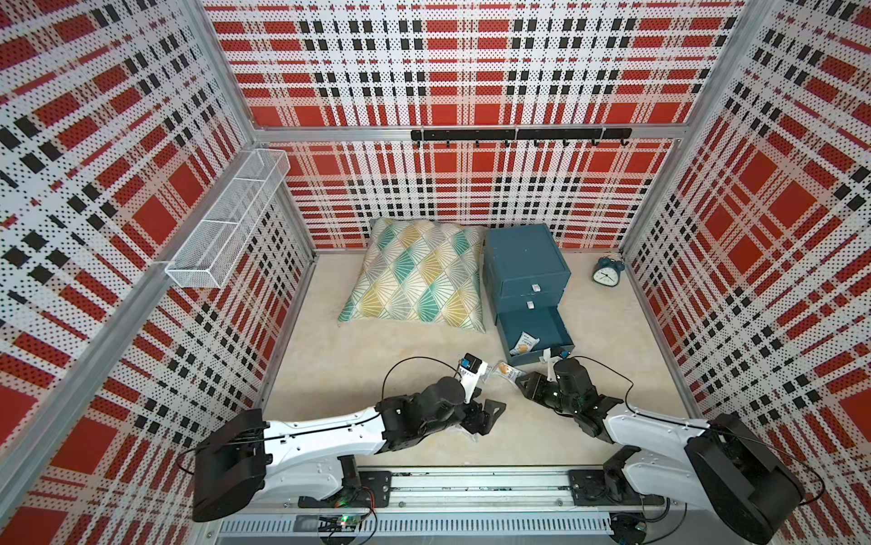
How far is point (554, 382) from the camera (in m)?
0.80
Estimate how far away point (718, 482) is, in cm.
42.5
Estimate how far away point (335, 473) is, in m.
0.62
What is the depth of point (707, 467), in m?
0.43
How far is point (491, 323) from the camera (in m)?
1.03
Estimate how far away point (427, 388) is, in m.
0.58
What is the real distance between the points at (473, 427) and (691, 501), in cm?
36.4
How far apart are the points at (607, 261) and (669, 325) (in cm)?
27.0
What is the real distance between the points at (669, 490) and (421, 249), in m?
0.79
